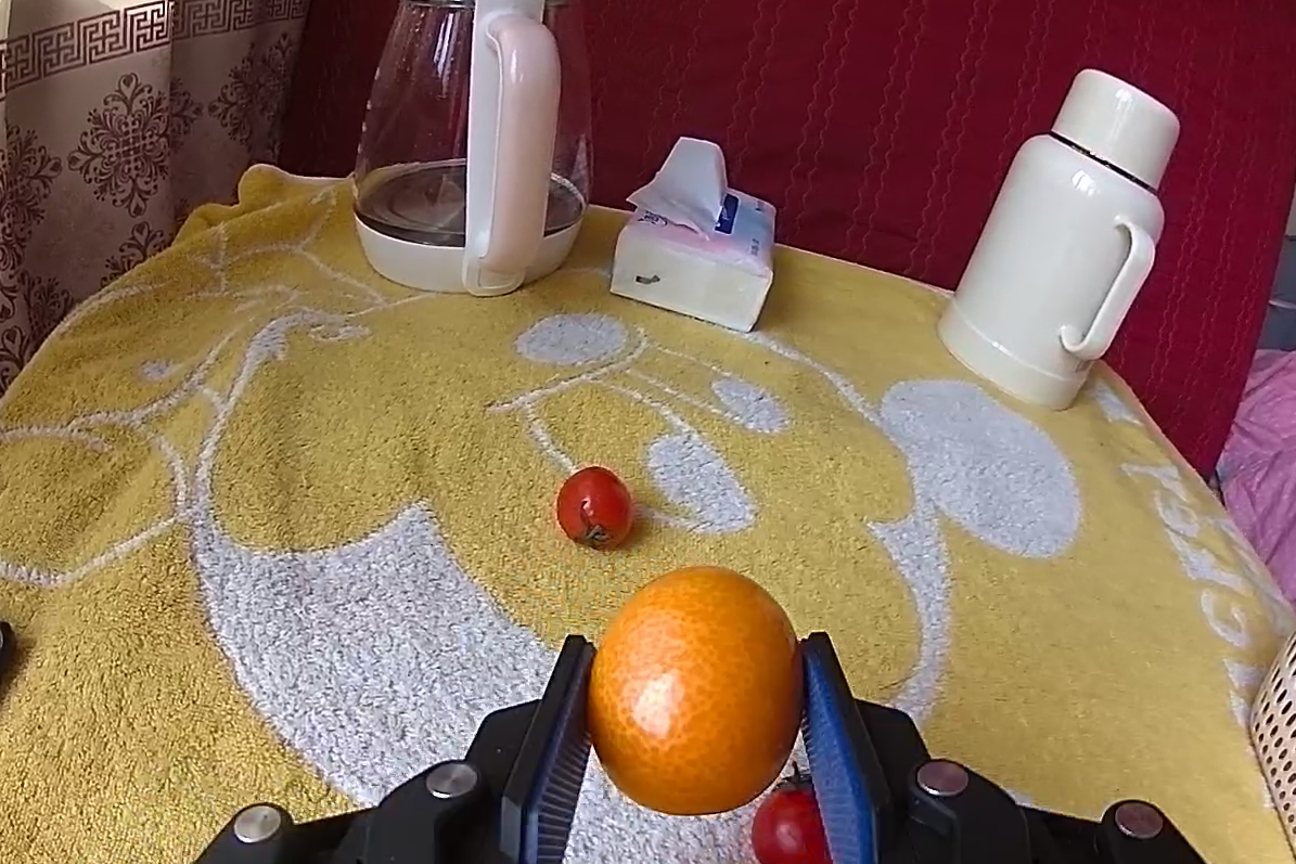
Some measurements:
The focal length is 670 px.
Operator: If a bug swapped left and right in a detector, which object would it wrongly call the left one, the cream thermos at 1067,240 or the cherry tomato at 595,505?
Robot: The cream thermos.
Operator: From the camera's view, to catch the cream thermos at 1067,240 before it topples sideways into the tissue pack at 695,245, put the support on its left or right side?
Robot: Left.
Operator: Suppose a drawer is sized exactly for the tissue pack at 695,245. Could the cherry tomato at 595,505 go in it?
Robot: Yes.
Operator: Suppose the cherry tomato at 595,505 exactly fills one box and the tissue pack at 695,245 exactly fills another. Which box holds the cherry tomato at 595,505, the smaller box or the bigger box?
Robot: The smaller box.
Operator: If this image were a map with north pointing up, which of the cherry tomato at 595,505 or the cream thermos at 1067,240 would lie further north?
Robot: The cream thermos.
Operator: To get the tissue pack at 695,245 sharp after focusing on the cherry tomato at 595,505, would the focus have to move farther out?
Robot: Yes.
